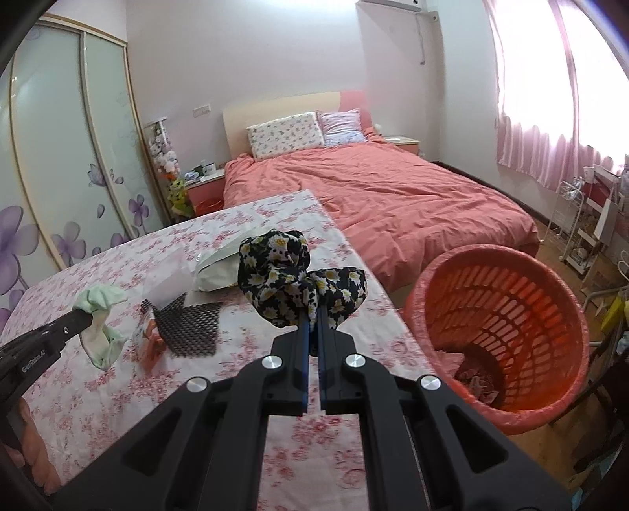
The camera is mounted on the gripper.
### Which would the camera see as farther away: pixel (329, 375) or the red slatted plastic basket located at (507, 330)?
the red slatted plastic basket located at (507, 330)

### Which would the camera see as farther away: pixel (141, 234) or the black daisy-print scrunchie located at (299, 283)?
pixel (141, 234)

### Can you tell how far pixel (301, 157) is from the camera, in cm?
approximately 193.2 centimeters

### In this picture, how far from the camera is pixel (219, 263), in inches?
approximately 11.8 inches

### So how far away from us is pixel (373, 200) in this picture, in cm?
approximately 108.7 centimeters

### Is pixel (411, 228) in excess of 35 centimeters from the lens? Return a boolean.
true

